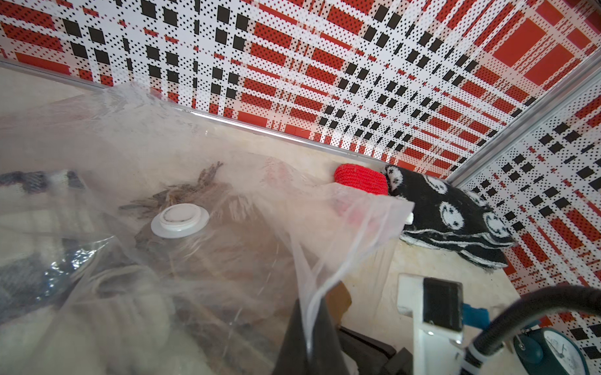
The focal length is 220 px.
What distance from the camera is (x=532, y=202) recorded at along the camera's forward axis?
0.554 m

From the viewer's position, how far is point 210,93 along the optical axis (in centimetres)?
47.6

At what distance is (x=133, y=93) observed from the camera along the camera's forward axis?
0.419 meters

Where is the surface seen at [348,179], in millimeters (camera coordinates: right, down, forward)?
(98, -16, 437)

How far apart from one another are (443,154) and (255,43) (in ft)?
2.000

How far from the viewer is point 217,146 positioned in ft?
1.377

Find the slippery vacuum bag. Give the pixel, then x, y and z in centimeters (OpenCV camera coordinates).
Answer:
(209, 153), at (-16.3, -5.8, 39.9)

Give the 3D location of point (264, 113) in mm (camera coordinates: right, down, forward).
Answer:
(-85, -165, 524)

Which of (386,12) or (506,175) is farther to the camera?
(506,175)

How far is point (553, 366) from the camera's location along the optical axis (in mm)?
359

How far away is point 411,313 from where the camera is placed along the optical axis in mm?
172

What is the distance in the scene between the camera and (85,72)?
0.415 meters

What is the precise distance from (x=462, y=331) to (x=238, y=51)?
49.1 centimetres

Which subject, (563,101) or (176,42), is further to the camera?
(563,101)

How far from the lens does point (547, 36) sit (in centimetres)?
43.6

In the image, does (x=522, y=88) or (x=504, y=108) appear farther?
(x=504, y=108)

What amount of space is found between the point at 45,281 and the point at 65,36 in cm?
41.2

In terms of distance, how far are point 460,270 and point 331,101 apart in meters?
0.456
